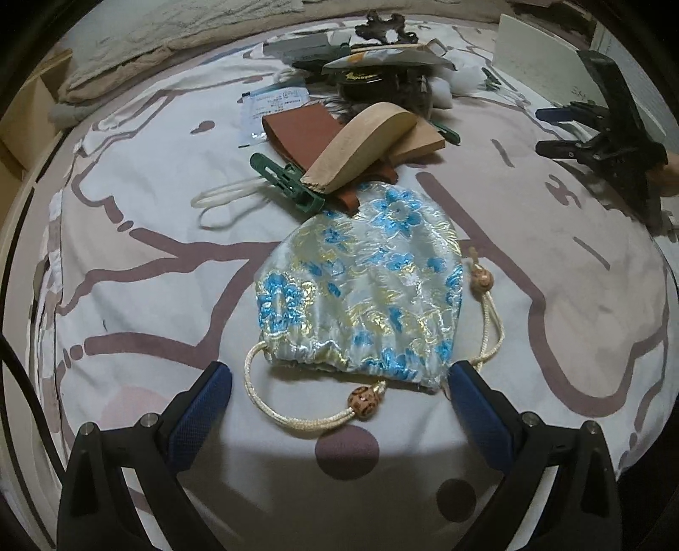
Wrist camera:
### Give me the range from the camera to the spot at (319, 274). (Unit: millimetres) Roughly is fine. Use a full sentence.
The distance from the camera to the spot at (319, 274) is 110 millimeters.

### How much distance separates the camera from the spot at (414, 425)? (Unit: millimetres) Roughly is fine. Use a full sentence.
The distance from the camera to the spot at (414, 425) is 95 millimeters.

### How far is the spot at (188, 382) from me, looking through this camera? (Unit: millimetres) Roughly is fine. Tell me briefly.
The spot at (188, 382) sits 102 millimeters from the camera.

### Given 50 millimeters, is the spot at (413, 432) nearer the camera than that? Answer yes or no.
No

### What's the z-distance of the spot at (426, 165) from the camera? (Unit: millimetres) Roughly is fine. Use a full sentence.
The spot at (426, 165) appears at a camera distance of 149 millimeters.

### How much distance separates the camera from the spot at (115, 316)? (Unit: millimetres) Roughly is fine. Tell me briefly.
The depth of the spot at (115, 316) is 110 millimeters.

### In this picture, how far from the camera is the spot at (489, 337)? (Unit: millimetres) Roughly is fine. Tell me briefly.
The camera depth at the spot at (489, 337) is 106 millimeters.

